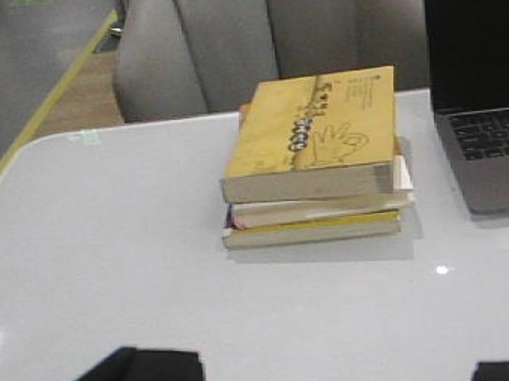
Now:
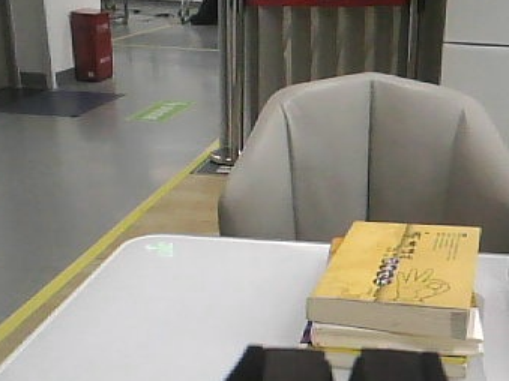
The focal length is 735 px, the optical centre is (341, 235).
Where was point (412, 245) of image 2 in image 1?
[323, 99]
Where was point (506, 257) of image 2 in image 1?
[426, 91]
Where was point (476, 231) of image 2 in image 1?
[389, 70]
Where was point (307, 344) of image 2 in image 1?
[231, 228]
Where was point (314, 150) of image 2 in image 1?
[206, 9]
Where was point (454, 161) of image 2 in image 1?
out of view
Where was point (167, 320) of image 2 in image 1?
[78, 229]
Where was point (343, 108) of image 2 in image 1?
out of view
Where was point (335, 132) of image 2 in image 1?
out of view
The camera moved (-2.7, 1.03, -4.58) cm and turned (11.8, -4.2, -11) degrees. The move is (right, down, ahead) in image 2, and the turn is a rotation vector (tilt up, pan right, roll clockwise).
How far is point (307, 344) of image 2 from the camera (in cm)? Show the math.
Same point in image 1: (231, 228)
Lens distortion: small
With the camera's turn undone = (231, 228) rotated by (-11.8, 4.2, 11) degrees = (273, 364)
Disparity in x = 273 - 307 = -34 px
Pixels from centre = 273 - 341 = -68 px
Depth = (focal length × move right - pixels from centre × move ahead) / disparity = (735 × (-2.7) - (-68) × (-4.58)) / (-34) = (-1984.5 - 311.44) / (-34) = -2295.94 / (-34) = 67.5 cm
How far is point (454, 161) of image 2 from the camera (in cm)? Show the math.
Same point in image 1: out of view, so can't triangulate
Depth ≈ 117.6 cm
